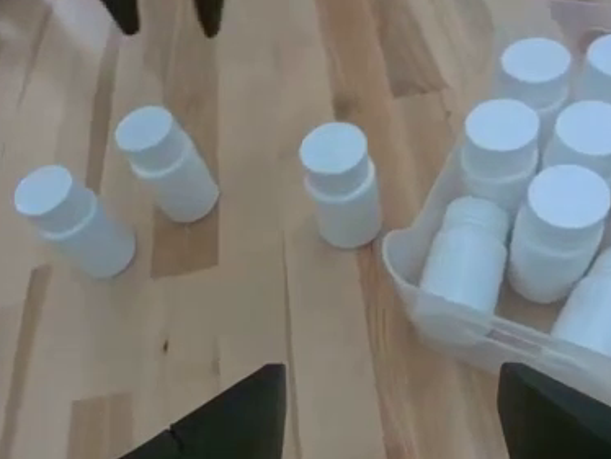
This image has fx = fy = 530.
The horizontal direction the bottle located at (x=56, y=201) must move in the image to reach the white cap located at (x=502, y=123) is right.
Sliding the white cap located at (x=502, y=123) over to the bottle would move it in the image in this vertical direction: down.
